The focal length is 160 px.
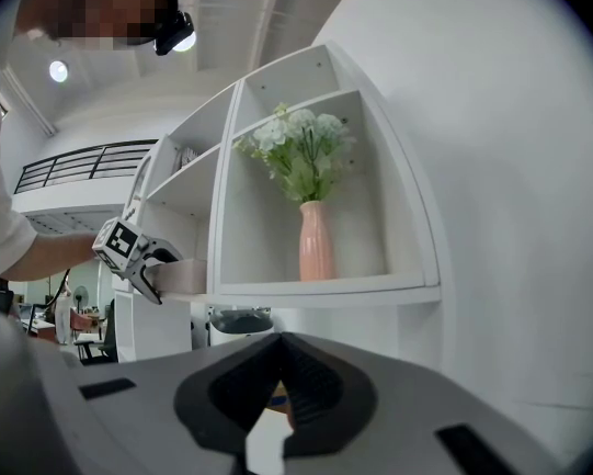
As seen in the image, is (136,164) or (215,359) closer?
(215,359)

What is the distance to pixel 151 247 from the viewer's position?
281 mm

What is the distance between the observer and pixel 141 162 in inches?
22.58

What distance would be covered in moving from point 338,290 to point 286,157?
0.710ft

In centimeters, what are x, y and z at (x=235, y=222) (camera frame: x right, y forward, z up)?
(-10.8, 27.9, 2.8)

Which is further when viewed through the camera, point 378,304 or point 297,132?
point 297,132

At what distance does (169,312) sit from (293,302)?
53.8 centimetres

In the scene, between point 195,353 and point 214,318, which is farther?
point 214,318

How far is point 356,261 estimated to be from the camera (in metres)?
0.392

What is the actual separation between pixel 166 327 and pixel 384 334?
0.663 m

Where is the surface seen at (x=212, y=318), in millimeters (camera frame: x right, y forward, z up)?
(-661, 1114, -640)

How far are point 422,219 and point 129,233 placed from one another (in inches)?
17.90

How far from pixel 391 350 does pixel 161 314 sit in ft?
2.250

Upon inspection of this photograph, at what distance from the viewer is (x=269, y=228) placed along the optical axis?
392 millimetres

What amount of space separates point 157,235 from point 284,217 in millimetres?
452

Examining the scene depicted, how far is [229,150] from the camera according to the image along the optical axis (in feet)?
0.965

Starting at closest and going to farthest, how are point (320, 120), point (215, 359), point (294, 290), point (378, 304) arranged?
point (215, 359) → point (378, 304) → point (294, 290) → point (320, 120)

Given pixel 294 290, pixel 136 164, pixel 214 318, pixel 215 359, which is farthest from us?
pixel 136 164

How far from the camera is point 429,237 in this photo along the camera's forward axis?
14.1cm

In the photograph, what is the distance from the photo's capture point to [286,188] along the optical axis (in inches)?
11.08

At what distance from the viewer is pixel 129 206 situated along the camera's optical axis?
0.503m

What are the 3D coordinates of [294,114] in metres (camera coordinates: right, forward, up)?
(0.000, 0.225, 0.190)

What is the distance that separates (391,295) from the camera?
141 mm
